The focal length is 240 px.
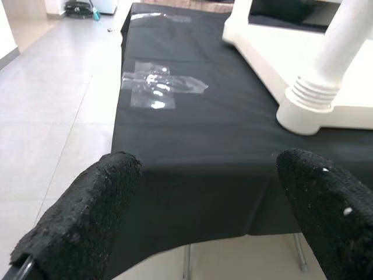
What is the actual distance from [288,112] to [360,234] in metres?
0.25

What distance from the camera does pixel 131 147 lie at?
0.24 m

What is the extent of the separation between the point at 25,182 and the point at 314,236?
48.69 inches

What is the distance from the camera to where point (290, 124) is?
0.29 m

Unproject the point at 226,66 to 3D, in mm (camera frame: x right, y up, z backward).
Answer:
(73, 138, -450)

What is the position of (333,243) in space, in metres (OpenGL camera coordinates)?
(0.040, -0.028, -0.065)

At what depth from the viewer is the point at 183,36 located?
57.1 centimetres

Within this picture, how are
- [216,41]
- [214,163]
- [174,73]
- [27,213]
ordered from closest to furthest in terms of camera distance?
[214,163] → [174,73] → [216,41] → [27,213]

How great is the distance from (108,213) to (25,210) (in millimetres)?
1092

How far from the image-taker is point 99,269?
0.221 feet

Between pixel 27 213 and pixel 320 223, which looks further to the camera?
pixel 27 213

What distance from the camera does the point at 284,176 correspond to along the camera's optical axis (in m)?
0.10

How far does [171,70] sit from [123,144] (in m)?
0.20

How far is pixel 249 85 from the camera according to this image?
1.290ft

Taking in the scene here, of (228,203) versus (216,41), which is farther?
(216,41)

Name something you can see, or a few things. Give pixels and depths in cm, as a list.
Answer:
- ribbed collar (312, 96): 27.2 cm

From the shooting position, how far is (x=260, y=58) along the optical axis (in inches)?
16.35

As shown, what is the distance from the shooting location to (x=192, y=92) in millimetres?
344
